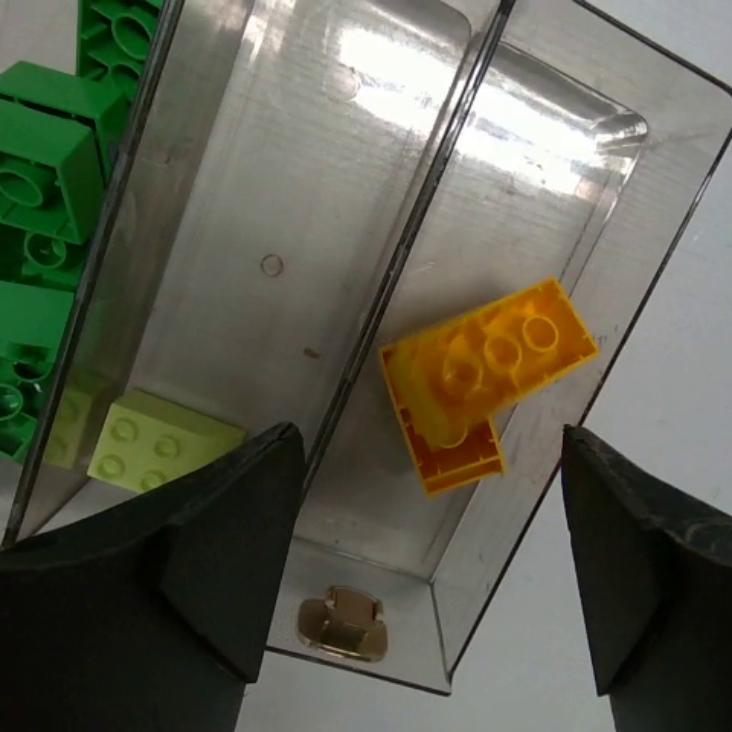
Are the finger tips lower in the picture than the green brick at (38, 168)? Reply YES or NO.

YES.

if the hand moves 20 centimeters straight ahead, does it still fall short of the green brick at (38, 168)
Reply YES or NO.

NO.

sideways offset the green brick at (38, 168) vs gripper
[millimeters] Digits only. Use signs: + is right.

-115

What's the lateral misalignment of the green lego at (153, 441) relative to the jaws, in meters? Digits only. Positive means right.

-0.108

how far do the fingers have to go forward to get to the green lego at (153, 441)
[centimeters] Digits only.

4.0

